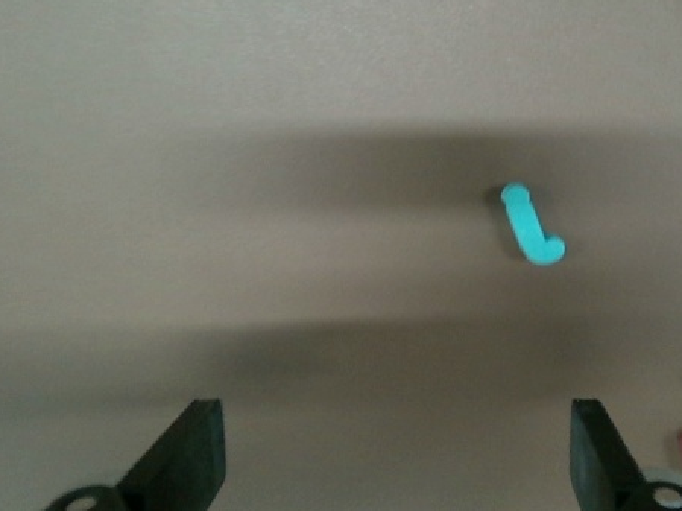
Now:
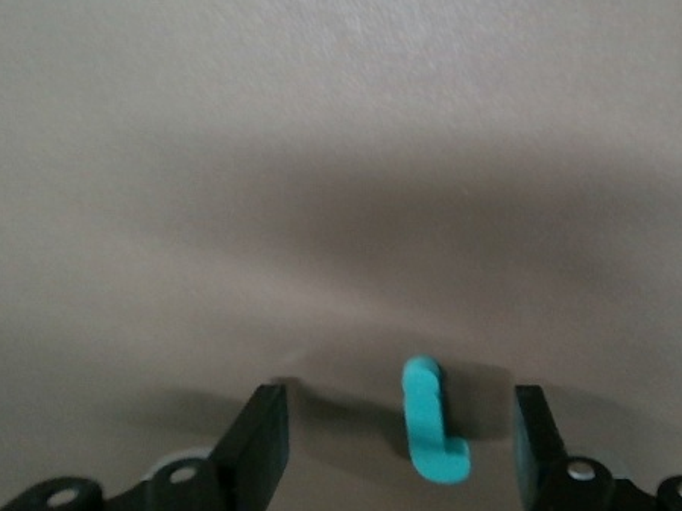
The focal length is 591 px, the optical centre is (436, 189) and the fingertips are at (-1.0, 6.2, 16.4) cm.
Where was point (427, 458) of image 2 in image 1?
[534, 248]
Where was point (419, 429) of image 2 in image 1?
[525, 231]
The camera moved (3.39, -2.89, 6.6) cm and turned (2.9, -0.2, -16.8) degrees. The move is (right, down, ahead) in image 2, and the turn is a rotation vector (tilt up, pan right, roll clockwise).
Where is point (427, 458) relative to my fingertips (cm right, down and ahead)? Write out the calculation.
In image 1: (534, 248)
Lens distortion: small
With the camera's turn undone = (534, 248) rotated by (-2.9, 0.2, 16.8) degrees = (511, 304)
Disparity in y = 304 - 458 = -154 px
Pixels from centre = 304 - 189 = 115 px
Depth = (focal length × move down - pixels from centre × move ahead) / disparity = (591 × (-2.89) - 115 × 6.6) / (-154) = (-1707.99 - 759) / (-154) = -2466.99 / (-154) = 16.0 cm
Right of the camera = (x - centre x) × depth / focal length = (427 - 436) × 16.0 / 591 = -0.2 cm
Down from the camera = (y - centre y) × depth / focal length = (458 - 189) × 16.0 / 591 = 7.3 cm
From the fingertips = (right, down, depth) - fingertips = (-0.2, 7.3, 16.0) - (-1.0, 6.2, 16.4) = (0.8, 1.1, -0.4) cm
Between the fingers? maybe
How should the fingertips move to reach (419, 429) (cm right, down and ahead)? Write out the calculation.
In image 1: (525, 231)
Lens distortion: small
With the camera's turn undone = (525, 231) rotated by (-2.9, 0.2, 16.8) degrees = (507, 285)
Disparity in y = 285 - 429 = -144 px
Pixels from centre = 285 - 189 = 96 px
Depth = (focal length × move down - pixels from centre × move ahead) / disparity = (591 × (-2.89) - 96 × 6.6) / (-144) = (-1707.99 - 633.6) / (-144) = -2341.59 / (-144) = 16.3 cm
Right of the camera = (x - centre x) × depth / focal length = (419 - 436) × 16.3 / 591 = -0.5 cm
Down from the camera = (y - centre y) × depth / focal length = (429 - 189) × 16.3 / 591 = 6.6 cm
From the fingertips = (right, down, depth) - fingertips = (-0.5, 6.6, 16.3) - (-1.0, 6.2, 16.4) = (0.5, 0.4, -0.1) cm
Between the fingers? yes
